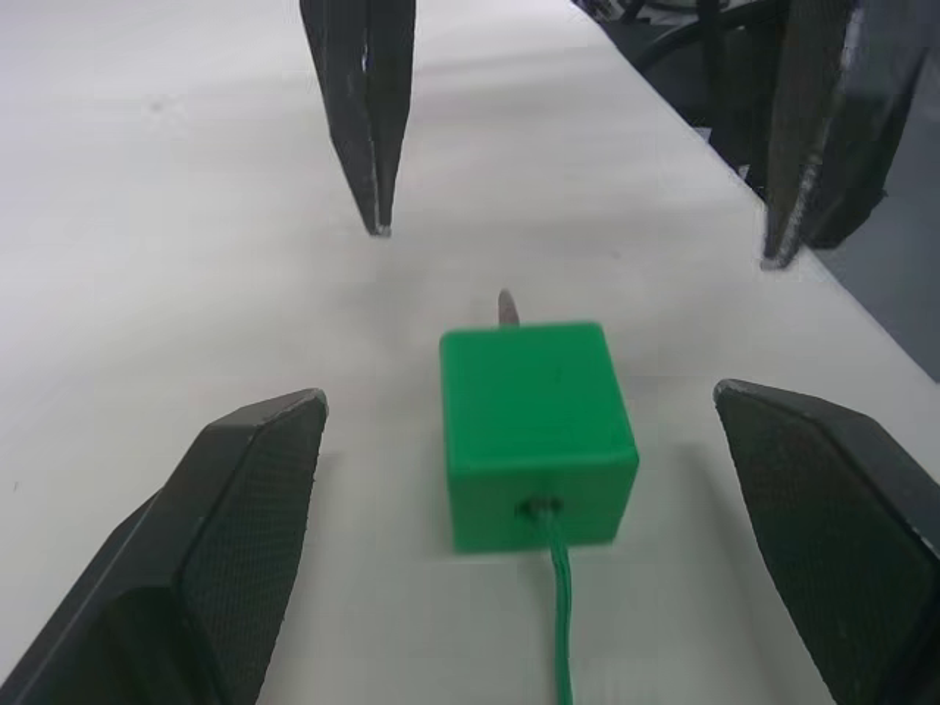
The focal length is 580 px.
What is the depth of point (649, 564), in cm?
9.9
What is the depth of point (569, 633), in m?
0.091
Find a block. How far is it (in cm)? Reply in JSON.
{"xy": [536, 425], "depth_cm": 8.9}
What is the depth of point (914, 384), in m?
0.124
